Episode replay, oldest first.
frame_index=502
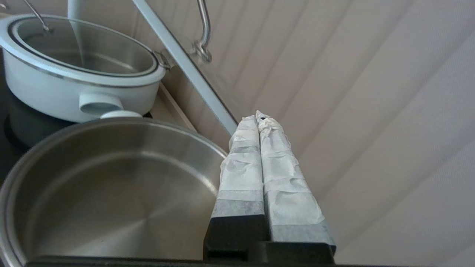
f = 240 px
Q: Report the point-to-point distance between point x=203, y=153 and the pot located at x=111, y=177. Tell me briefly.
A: Just about 168 mm.
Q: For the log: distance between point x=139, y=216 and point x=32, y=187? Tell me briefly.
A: Looks like 152 mm.
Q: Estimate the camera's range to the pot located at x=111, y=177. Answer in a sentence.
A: It's about 416 mm away.
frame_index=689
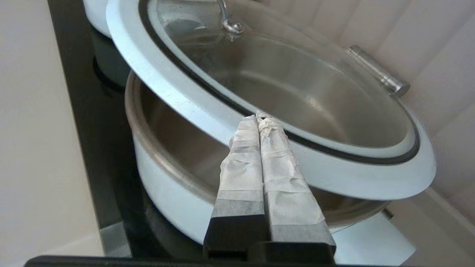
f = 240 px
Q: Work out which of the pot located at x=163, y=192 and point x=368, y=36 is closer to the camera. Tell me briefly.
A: Going with the pot located at x=163, y=192.
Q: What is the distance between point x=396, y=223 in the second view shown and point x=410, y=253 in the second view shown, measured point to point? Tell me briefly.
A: approx 154 mm
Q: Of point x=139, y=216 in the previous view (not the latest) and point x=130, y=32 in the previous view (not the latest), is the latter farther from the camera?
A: Yep.
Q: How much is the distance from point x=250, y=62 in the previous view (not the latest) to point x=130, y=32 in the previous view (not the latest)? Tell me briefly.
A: ~703 mm
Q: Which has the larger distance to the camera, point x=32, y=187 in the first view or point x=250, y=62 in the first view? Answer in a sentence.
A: That would be point x=250, y=62 in the first view.
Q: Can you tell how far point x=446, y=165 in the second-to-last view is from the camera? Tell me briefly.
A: 283 mm or so.
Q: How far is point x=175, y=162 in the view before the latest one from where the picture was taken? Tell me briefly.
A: Depth: 484 mm.
